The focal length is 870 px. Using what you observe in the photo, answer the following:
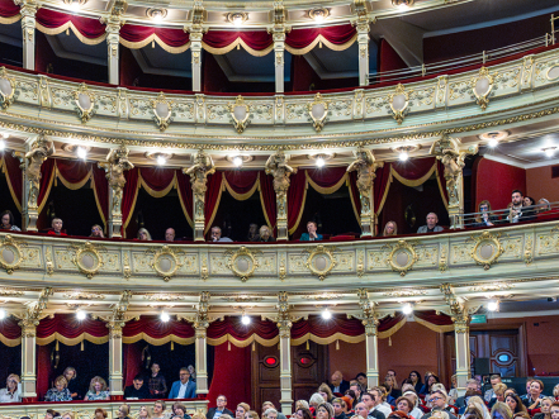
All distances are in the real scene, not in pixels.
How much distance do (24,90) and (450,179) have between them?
8.64 meters

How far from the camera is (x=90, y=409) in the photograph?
15.2m

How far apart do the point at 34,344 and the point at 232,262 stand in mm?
4430

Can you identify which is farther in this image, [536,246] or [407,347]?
[407,347]

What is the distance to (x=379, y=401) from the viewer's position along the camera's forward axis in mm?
10800

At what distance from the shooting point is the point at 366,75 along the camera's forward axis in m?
19.1

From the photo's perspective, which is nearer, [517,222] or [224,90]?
[517,222]

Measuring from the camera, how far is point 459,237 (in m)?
17.2

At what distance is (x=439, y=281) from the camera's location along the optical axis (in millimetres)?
17288

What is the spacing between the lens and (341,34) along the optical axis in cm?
1985

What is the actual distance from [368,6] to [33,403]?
10.9 m

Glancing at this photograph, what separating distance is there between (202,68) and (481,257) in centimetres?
843

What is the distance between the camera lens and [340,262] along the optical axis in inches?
719

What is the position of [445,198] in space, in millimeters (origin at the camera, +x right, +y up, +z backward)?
(3553, 243, -19065)

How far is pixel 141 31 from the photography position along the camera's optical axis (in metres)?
19.3

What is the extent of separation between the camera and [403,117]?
1830 cm

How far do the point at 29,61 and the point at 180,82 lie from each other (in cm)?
483

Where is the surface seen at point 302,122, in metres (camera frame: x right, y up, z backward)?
(0.48, 1.89, -18.93)

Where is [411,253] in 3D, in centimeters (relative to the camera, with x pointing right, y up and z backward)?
(263, -89, -1772)

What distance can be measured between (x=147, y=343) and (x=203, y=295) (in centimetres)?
216

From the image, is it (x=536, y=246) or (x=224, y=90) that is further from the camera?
(x=224, y=90)
